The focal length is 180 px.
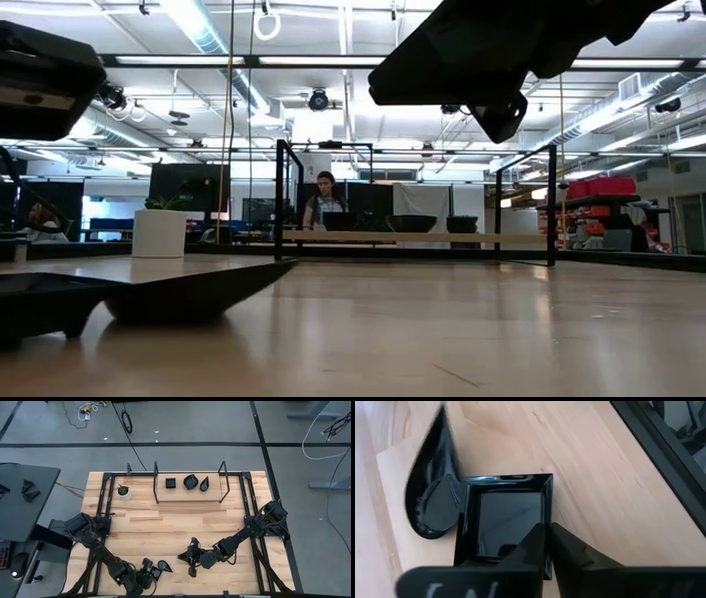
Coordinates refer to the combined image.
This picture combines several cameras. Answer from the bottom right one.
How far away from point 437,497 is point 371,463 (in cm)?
8.7

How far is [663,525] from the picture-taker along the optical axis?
111mm

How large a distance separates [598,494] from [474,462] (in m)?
0.099

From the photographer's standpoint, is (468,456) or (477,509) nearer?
(477,509)

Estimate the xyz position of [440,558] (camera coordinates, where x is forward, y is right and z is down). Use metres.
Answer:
(0.135, -0.069, 0.045)

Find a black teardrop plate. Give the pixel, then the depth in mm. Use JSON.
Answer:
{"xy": [434, 495], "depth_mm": 142}

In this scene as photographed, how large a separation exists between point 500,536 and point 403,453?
12.5 centimetres

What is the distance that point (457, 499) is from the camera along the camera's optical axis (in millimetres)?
138

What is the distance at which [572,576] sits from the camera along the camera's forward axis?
2.52 inches

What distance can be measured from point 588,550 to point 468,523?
3.23 inches

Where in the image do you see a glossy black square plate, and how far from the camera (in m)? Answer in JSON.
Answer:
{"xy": [503, 519], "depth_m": 0.121}

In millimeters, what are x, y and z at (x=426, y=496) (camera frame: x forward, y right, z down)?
(142, -83, -2)

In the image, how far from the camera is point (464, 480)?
4.88 inches

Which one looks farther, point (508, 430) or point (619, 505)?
point (508, 430)

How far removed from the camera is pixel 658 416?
12.3 cm

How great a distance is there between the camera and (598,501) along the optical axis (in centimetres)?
12.1

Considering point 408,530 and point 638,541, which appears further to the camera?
point 408,530

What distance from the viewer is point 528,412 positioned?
0.145 m

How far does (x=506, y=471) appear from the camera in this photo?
5.46 inches
